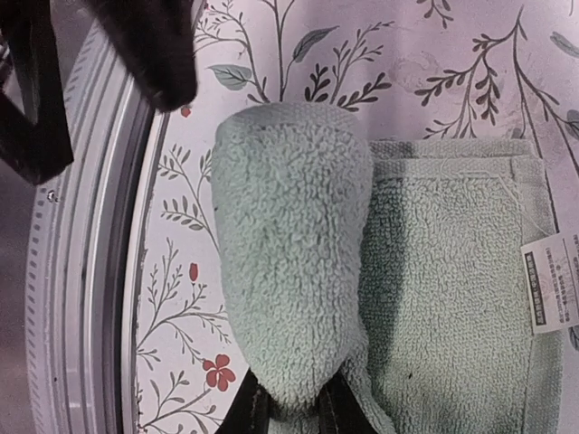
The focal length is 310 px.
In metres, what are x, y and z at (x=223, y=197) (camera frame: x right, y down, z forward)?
(-0.017, -0.004, 0.075)

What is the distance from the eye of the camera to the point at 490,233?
0.090 metres

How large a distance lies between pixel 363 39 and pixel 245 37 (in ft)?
0.220

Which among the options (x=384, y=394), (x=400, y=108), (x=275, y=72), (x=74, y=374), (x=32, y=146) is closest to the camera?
(x=32, y=146)

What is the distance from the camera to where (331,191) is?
0.235 feet

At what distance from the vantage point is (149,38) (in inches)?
1.73

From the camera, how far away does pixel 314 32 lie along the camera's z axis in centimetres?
13.6

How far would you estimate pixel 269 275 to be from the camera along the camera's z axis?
2.78 inches

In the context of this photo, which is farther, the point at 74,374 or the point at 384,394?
the point at 74,374

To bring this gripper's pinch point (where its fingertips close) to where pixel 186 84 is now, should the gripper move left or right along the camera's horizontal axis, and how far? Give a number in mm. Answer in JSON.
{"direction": "left", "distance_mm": 23}

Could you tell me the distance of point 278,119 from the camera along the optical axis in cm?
7.2

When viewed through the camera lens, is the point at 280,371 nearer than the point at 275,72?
Yes

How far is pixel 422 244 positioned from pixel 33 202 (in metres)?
0.311

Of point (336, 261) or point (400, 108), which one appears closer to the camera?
point (336, 261)

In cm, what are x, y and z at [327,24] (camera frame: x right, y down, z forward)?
(1.9, -9.5, 13.4)

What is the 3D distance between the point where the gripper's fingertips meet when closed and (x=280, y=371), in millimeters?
28

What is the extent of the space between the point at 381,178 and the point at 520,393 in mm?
92

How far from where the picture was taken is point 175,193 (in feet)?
0.496

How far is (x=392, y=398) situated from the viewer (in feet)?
0.286

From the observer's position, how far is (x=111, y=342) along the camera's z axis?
6.68 inches

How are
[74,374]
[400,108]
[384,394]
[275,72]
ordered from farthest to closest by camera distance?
[74,374] → [275,72] → [400,108] → [384,394]

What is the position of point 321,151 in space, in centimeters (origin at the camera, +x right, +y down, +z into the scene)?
(0.7, -1.5, 7.1)

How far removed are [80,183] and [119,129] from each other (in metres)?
0.052

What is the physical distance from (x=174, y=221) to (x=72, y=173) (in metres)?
0.125

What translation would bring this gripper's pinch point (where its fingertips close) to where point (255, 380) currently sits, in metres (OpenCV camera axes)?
(-0.011, -0.008, -0.019)

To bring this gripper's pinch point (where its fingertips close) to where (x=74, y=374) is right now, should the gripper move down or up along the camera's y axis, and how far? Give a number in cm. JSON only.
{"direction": "down", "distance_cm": 6.8}

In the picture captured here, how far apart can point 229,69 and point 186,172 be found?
6.0 cm
